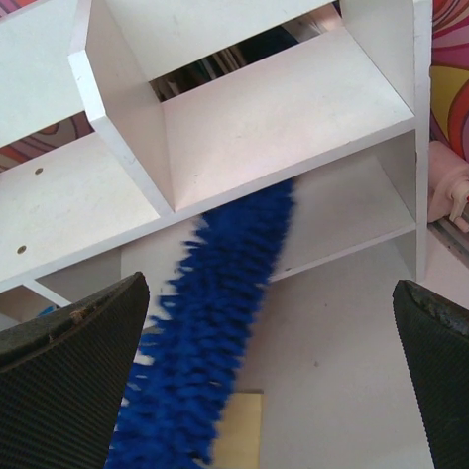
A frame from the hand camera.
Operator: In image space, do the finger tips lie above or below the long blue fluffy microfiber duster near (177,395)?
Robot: above
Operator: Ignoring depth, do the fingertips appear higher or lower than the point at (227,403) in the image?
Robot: higher
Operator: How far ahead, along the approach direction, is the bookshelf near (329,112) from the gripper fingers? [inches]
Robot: 7.1
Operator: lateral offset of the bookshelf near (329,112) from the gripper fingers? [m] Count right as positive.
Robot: 0.041
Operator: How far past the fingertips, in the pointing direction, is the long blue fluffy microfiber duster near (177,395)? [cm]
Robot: 1.4
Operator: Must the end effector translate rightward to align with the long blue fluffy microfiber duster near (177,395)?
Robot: no
